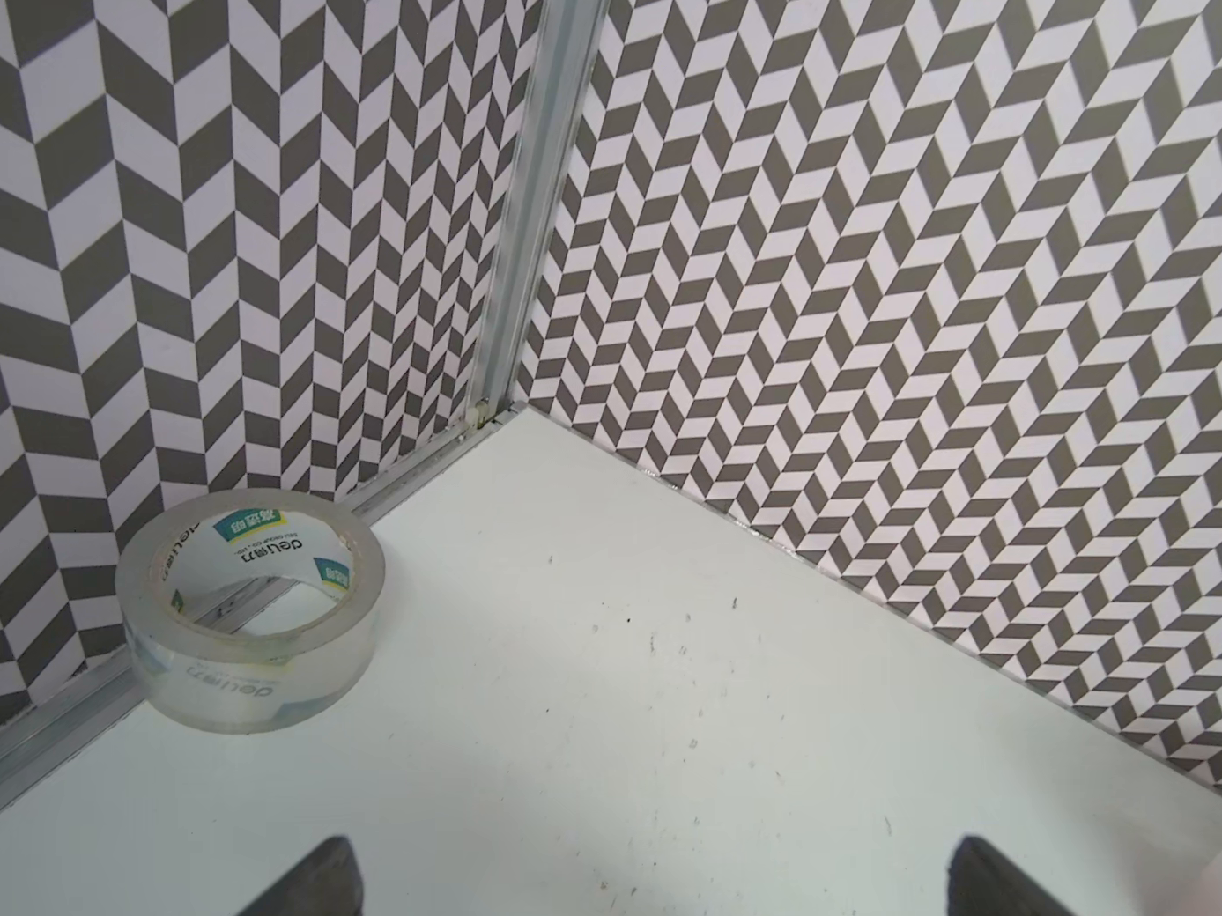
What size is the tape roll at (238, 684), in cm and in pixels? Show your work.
True size ~ 10.9 cm
Edge pixels: (235, 491), (276, 728)
Size in the image = sqrt((276 - 235)**2 + (728 - 491)**2) = 241 px
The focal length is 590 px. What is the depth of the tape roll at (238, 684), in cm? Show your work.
Depth = focal length * true size / size in the image = 590 * 10.9 / 241 = 26.7 cm
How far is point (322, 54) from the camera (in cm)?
27.1
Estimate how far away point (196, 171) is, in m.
0.244
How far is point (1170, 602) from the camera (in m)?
0.501
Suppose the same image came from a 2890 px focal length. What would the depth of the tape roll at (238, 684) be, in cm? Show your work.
Depth = focal length * true size / size in the image = 2890 * 10.9 / 241 = 130.7 cm
